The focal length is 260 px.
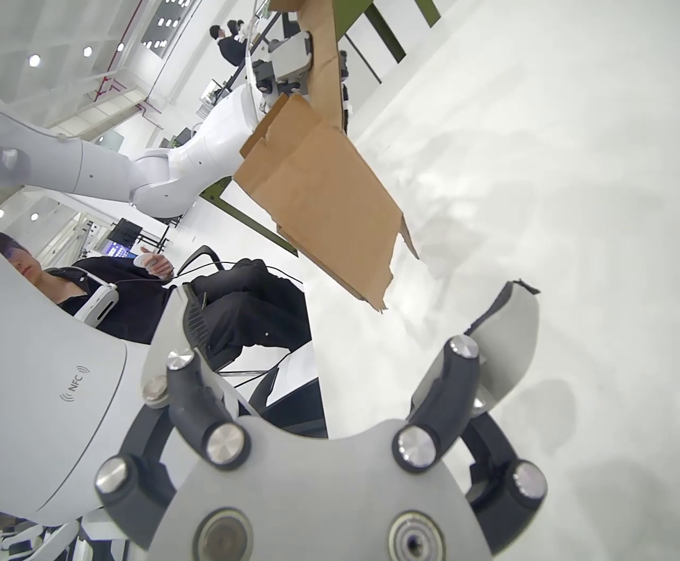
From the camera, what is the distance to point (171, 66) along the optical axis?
5.11 meters

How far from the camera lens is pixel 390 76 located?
1.748 feet

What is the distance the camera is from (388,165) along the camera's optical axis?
40.9cm

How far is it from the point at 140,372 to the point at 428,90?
1.970ft

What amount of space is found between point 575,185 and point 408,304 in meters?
0.18

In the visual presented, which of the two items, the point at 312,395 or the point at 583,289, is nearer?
the point at 583,289

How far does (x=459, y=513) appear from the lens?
4.6 centimetres

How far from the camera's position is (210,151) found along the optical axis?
1.343ft

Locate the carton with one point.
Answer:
(324, 197)

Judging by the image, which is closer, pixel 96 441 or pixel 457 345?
pixel 457 345

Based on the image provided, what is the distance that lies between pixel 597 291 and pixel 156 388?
0.841ft

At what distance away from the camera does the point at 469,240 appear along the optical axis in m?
0.25

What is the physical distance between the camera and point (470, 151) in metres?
0.29

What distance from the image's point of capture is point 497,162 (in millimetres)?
259

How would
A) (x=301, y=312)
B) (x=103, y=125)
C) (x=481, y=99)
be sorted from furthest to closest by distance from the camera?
(x=103, y=125), (x=301, y=312), (x=481, y=99)

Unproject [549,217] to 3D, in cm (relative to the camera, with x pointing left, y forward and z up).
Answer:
(-19.0, 20.1, 4.6)

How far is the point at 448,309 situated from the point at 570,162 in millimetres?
170

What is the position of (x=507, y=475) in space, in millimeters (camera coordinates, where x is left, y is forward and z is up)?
(-47, 60, -53)
